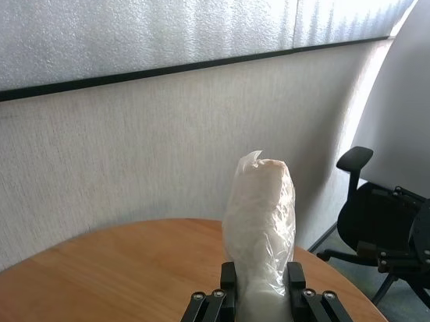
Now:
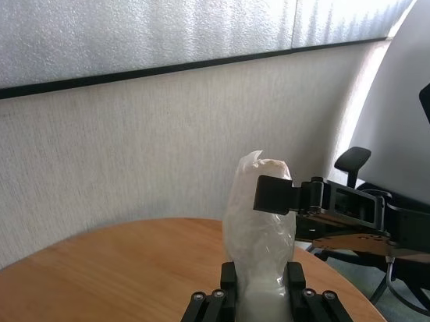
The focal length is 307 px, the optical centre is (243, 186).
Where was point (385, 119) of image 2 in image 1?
[388, 119]
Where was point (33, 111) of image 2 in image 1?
[34, 113]
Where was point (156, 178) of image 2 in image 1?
[157, 179]
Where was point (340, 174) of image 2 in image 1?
[342, 174]
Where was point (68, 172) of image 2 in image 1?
[69, 173]
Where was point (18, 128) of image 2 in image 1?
[20, 129]
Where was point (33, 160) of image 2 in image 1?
[35, 161]
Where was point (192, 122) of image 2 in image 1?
[193, 122]
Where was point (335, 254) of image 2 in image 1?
[338, 254]
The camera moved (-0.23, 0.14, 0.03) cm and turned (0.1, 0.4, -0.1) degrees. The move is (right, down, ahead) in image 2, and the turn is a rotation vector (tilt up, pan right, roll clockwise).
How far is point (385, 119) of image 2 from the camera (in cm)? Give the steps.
In image 1: (388, 119)
Lens distortion: small
Without the rotation = (388, 119) rotated by (-0.1, -0.4, 0.1) degrees = (385, 120)
Parallax in y = 120 − 119 = 1 px, too small to triangulate
Depth ≈ 120.3 cm
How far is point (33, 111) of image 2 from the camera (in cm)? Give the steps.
In image 1: (34, 113)
Lens distortion: small
Without the rotation = (34, 113) rotated by (-0.1, -0.4, 0.1) degrees = (31, 113)
Parallax in x = 31 − 33 = -2 px, too small to triangulate
Depth ≈ 39.0 cm
